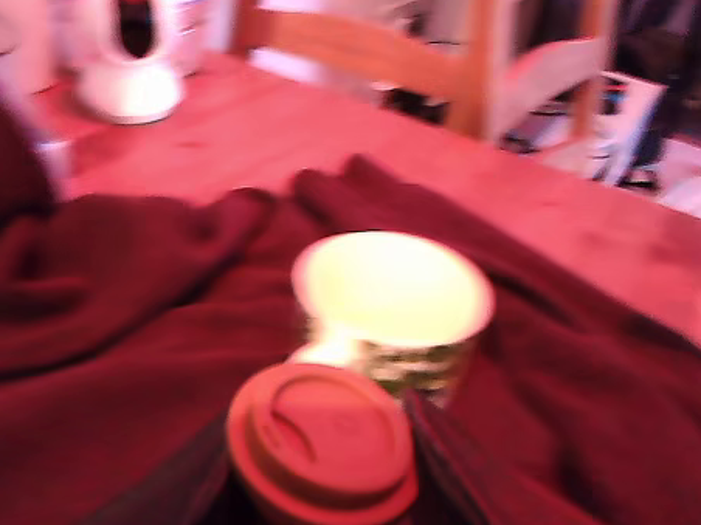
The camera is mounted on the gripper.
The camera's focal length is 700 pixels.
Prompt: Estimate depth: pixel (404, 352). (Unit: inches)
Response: 11.3 in

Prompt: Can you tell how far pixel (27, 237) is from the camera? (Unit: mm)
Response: 366 mm

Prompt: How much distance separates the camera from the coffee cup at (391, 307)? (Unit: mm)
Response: 358 mm

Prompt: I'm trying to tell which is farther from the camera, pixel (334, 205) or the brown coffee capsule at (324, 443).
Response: pixel (334, 205)

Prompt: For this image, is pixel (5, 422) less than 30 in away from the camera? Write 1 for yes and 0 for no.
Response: 1

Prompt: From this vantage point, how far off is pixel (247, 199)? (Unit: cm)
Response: 46.4 cm

